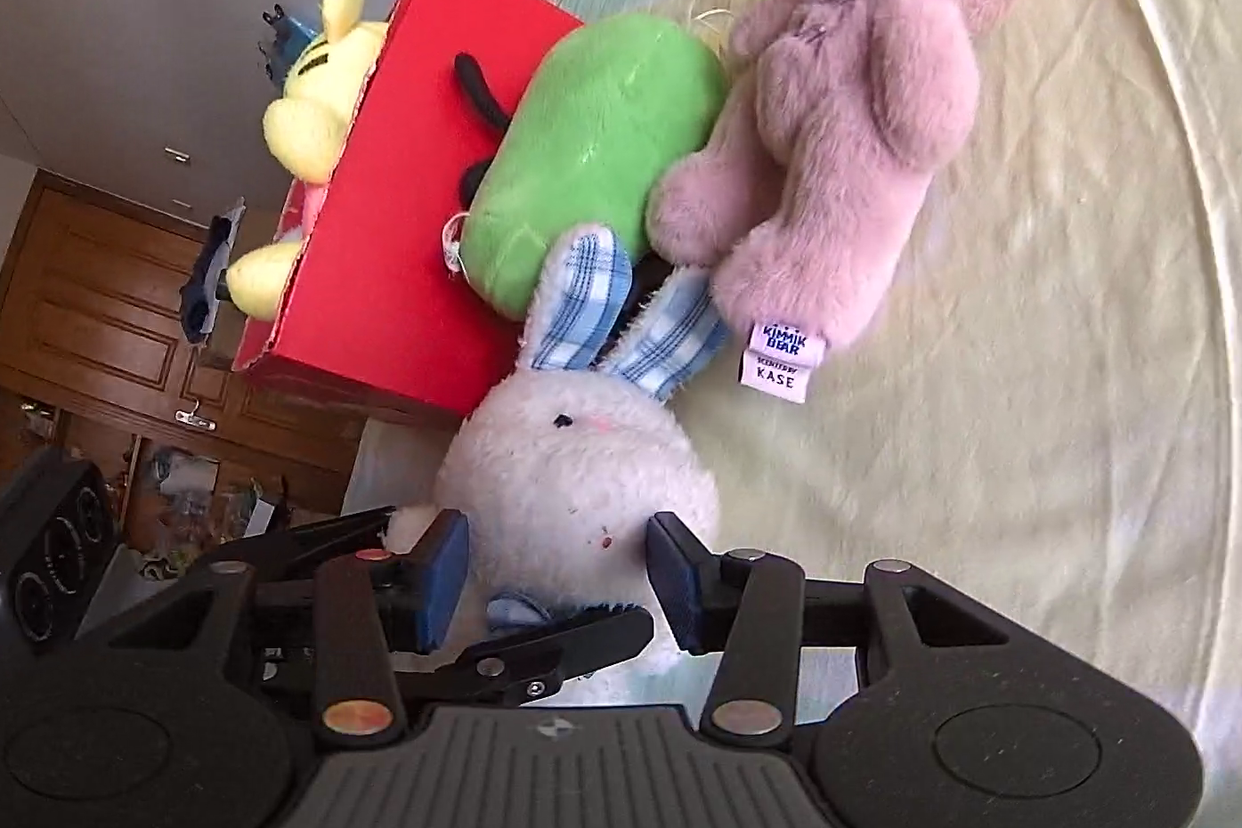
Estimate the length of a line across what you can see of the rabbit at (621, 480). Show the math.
Real size ~ 7.0 cm
Edges: (465, 423), (719, 516)
Size in the image = sqrt((719 - 465)**2 + (516 - 423)**2) = 270 px
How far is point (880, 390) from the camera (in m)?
0.154
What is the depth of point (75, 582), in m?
0.143
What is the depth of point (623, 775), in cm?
4.9
